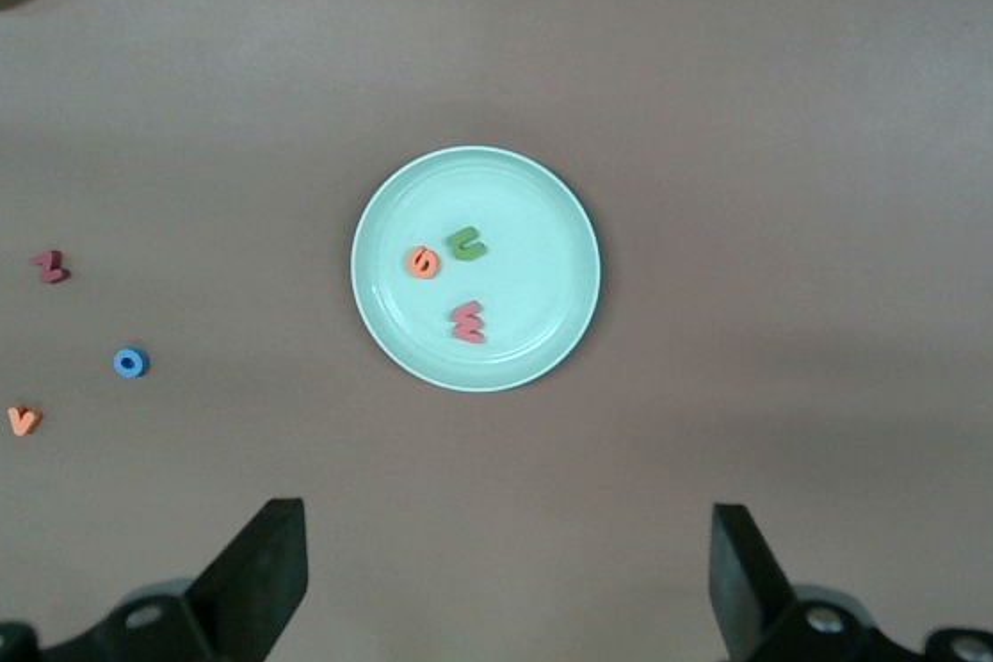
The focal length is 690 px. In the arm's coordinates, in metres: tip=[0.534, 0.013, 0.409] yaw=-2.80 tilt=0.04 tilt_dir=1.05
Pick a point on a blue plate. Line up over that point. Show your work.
Blue plate: pixel (538, 273)
Spot straight below the gripper: (556, 270)
Gap right in the picture ~ -0.016 m
Gap up in the picture ~ -0.002 m
Picture right, in the arm's axes = (cos(yaw), sin(yaw)) = (cos(-2.80), sin(-2.80)) = (-0.942, -0.335)
Picture up, in the arm's axes = (-sin(yaw), cos(yaw)) = (0.335, -0.942)
Move = gap right * picture right + gap up * picture up = -0.016 * (-0.942, -0.335) + (-0.002) * (0.335, -0.942) = (0.014, 0.007) m
Goal = tip + move = (0.534, 0.013) + (0.014, 0.007) = (0.548, 0.020) m
Length of the move = sqrt(0.014**2 + 0.007**2) = 0.016 m
Already lined up (within 0.02 m)? 0.016 < 0.02, so yes
